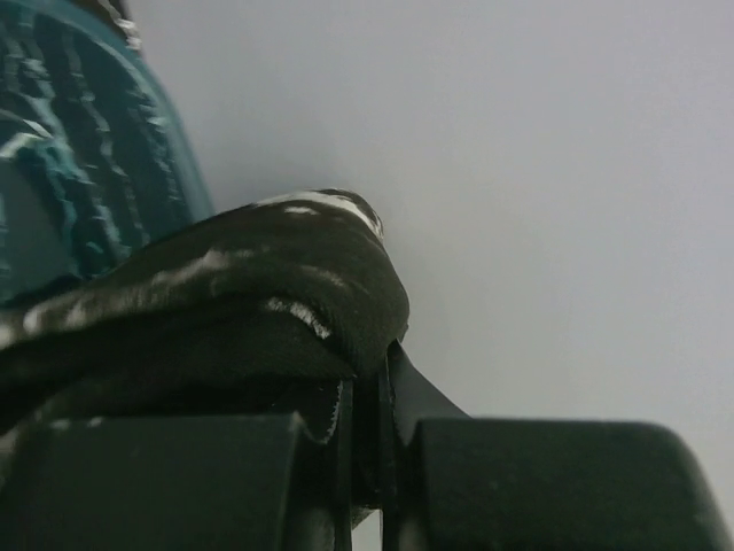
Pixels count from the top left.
Estimate the camera's range to the point at 4,160. Answer in centimetres. Answer in JSON. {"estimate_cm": 28.7}
Estimate the camera's range to the point at 679,156. Answer in centimetres. Answer in JSON. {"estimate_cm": 27.2}
Estimate the camera's range to the point at 576,302. Answer in centimetres. Answer in JSON. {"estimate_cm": 31.5}
Estimate the camera's range to the point at 487,408. Answer in centimetres. Answer in JSON. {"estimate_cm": 35.9}
Estimate the camera's range to the point at 337,43. Answer in centimetres. Answer in JSON. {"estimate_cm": 34.7}
Estimate the camera's range to the point at 104,117. Answer in centimetres. Answer in JSON. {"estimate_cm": 35.3}
Work out how far the point at 565,103 is from the camera's viewpoint. Answer in centimetres. Answer in JSON. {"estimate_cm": 29.2}
